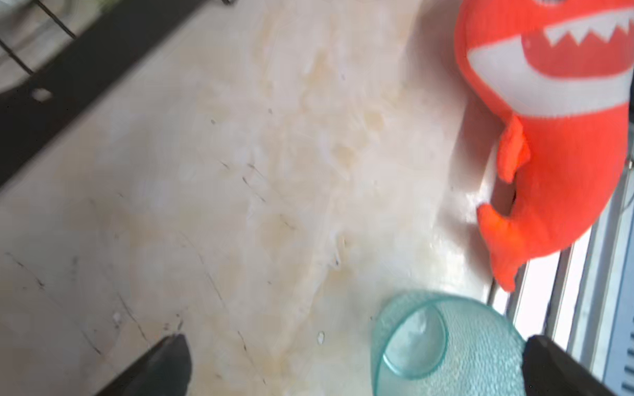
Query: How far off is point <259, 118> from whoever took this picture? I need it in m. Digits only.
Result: 0.277
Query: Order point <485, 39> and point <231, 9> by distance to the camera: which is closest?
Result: point <485, 39>
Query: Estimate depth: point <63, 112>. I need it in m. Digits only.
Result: 0.253
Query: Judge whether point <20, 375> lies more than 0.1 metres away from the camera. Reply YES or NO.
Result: YES
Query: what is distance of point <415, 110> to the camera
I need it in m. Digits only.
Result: 0.270
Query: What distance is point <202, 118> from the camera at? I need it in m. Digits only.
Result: 0.279
